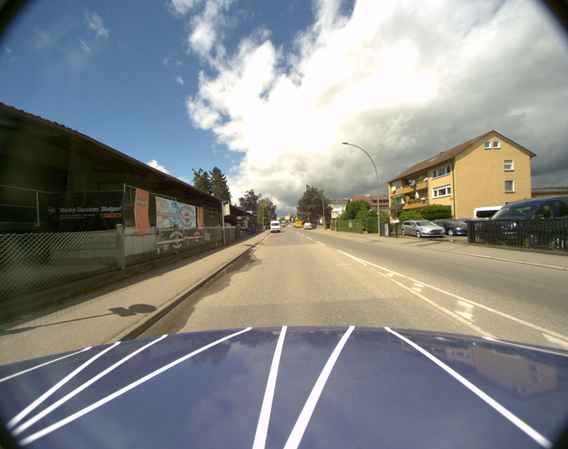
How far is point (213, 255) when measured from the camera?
10897mm

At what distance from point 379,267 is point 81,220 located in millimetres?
10500

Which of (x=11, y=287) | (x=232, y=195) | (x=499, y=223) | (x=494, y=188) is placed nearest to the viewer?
(x=11, y=287)

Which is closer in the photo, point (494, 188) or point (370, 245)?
point (370, 245)

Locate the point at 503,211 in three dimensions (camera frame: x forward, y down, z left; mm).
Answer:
(11611, -858, -12699)

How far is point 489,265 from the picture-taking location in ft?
24.4

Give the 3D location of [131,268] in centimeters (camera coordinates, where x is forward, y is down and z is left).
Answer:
(707, 146, 545)

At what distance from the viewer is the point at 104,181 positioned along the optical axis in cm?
1097

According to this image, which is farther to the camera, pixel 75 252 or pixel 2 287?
pixel 75 252

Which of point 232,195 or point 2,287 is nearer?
point 2,287

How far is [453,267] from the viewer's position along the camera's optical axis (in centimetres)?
708

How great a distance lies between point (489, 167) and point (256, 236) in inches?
1241

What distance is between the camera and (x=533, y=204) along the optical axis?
10203mm

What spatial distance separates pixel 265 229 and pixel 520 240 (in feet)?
163

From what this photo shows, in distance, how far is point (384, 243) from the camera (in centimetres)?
1611

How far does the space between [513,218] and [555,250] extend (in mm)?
5113

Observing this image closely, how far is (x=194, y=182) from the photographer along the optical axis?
67046 mm

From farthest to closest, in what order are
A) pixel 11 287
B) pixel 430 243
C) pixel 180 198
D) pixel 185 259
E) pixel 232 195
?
pixel 232 195
pixel 180 198
pixel 430 243
pixel 185 259
pixel 11 287

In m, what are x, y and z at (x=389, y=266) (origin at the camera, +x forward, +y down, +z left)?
(7.26, 1.45, -3.79)

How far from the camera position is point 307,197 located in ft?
181

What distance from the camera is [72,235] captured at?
22.2 ft

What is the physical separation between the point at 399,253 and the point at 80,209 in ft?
44.0

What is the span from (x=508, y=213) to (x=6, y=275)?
2231 centimetres
